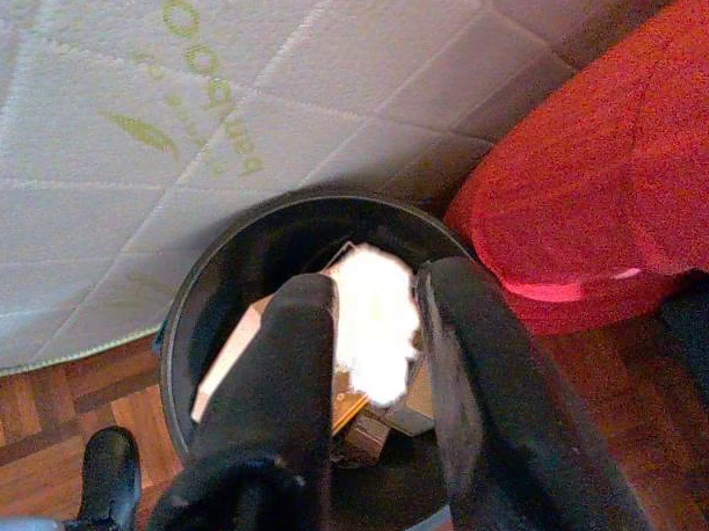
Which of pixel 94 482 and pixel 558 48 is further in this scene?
pixel 94 482

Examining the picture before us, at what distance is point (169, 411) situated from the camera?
1.124ft

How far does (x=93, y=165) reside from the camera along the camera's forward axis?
0.244 metres

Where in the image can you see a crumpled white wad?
[374,322]

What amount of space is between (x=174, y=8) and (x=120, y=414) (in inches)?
22.59

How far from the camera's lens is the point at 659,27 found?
22.1cm

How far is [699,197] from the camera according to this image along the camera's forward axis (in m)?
0.183

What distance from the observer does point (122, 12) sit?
0.563 feet

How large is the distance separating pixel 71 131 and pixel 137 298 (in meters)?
0.285

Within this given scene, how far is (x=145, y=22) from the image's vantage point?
180 millimetres

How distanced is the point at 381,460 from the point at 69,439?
42.7cm

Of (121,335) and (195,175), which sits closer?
(195,175)

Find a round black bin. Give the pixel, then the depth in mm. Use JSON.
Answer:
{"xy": [215, 291], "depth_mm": 388}

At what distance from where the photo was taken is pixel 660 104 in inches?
7.63

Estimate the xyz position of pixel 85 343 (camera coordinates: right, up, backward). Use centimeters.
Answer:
(-33.1, -9.6, -56.3)

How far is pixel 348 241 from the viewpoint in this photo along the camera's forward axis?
0.436 metres

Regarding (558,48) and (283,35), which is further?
(558,48)

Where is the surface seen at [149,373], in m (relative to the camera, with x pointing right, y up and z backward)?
(-0.274, -0.145, -0.612)

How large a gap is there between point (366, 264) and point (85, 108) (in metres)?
0.246
